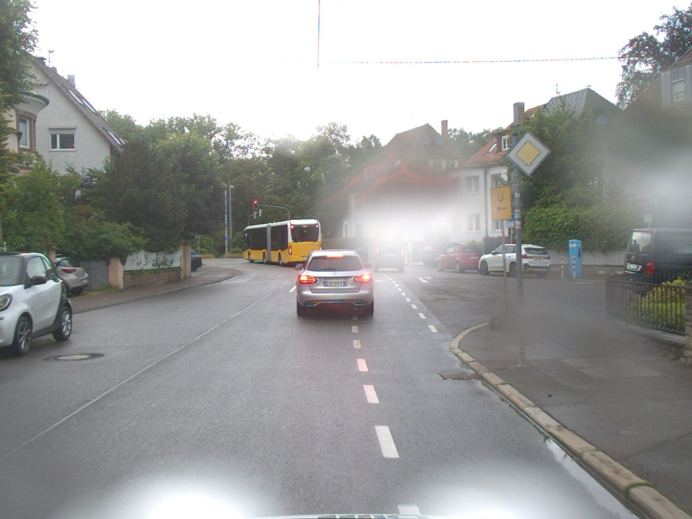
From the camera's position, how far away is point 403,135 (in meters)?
77.0

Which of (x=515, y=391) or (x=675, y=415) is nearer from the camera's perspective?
(x=675, y=415)

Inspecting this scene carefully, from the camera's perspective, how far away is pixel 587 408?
6882mm

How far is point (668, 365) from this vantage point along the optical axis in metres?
8.94

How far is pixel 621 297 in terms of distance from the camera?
11549 mm

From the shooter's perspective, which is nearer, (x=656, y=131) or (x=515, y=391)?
(x=515, y=391)

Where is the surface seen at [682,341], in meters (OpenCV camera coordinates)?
(4.43, 1.03, 9.25)

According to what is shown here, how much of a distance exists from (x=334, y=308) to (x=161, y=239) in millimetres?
18955

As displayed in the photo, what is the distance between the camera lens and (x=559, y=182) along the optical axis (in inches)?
1593

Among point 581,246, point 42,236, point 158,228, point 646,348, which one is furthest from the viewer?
point 581,246

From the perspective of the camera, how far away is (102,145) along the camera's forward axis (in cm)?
4078

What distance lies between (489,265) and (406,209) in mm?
31918

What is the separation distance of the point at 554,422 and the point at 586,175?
36555 millimetres

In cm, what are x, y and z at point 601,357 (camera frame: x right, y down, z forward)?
(355, 130, 976)

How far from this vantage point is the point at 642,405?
22.8 feet

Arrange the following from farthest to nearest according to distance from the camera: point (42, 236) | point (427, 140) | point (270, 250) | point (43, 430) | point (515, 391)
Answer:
point (427, 140) → point (270, 250) → point (42, 236) → point (515, 391) → point (43, 430)

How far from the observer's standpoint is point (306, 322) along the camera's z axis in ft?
49.9

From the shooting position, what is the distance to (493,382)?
28.1 ft

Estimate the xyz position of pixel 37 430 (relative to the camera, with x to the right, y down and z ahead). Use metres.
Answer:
(-2.67, 1.41, 6.01)

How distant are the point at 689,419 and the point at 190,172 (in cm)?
3184

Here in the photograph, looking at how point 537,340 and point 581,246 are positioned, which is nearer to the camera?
point 537,340

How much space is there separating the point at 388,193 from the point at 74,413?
6535 cm

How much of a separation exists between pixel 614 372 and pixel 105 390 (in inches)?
241
